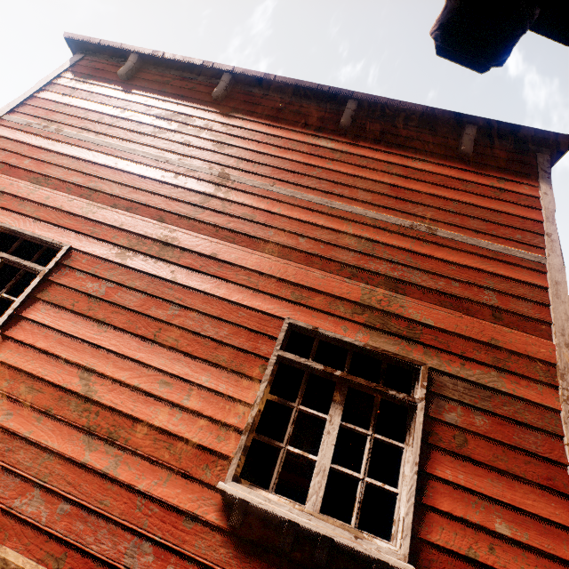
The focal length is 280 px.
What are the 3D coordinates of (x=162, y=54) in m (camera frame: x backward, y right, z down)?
(-4.86, -2.09, -3.93)

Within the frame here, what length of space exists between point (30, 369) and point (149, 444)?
1359 mm

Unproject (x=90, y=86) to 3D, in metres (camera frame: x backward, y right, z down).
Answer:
(-4.81, -3.28, -3.34)

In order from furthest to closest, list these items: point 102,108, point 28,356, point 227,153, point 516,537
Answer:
point 102,108 > point 227,153 > point 28,356 > point 516,537

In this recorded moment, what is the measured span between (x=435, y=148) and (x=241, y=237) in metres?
3.19

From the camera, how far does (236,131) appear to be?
430cm

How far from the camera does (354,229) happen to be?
3.44m

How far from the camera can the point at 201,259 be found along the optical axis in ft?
10.6

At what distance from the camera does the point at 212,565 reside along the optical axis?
2.00 m

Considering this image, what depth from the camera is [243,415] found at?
2.47 metres

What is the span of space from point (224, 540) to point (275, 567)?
0.40 m

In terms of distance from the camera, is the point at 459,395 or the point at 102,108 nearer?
the point at 459,395

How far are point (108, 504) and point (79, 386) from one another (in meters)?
0.99

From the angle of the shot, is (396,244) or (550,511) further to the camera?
(396,244)

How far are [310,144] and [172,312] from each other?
10.1 ft

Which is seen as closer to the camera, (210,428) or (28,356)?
(210,428)

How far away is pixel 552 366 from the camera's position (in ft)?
8.90

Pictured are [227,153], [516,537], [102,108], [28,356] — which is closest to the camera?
[516,537]

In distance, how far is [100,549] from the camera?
2.04 m

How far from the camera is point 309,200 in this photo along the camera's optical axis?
3.64 m

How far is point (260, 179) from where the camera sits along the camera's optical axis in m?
3.83

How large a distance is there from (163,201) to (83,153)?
5.17 feet

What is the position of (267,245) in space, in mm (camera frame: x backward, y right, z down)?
(-3328, -203, -452)
